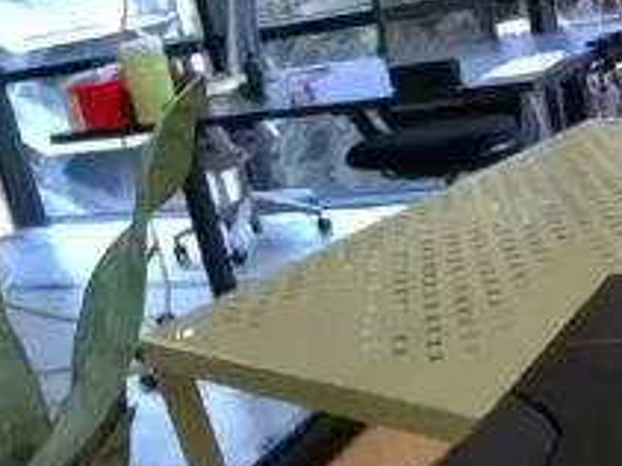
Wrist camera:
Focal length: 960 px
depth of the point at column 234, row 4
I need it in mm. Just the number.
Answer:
3889
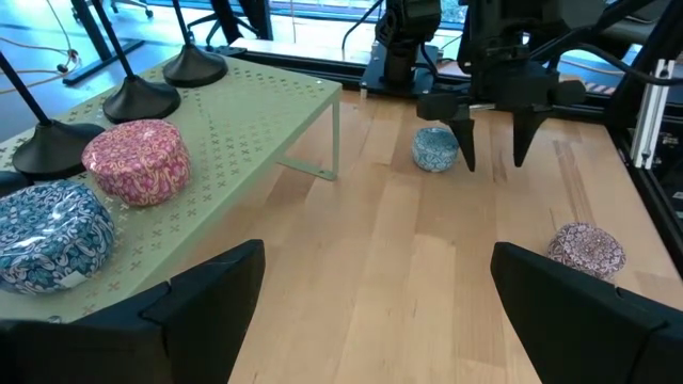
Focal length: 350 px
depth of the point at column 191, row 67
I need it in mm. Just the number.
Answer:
367
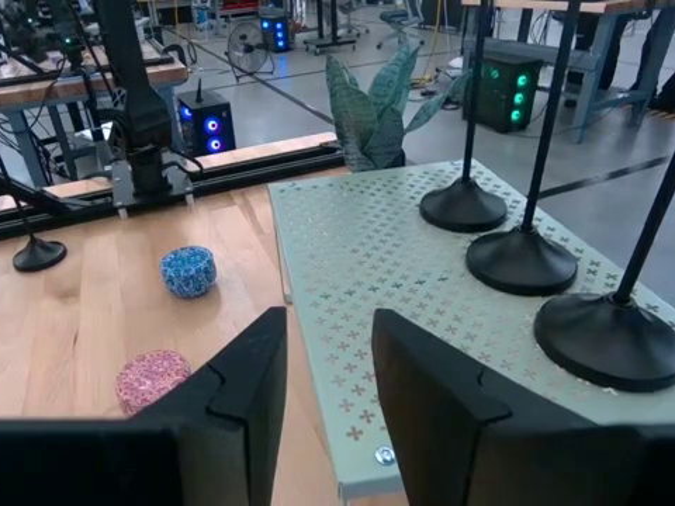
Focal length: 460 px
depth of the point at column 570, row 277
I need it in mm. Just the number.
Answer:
299
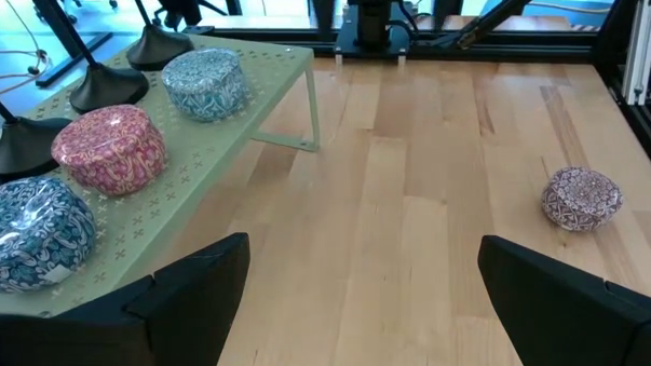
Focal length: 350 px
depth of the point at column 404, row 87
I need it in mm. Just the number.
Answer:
545
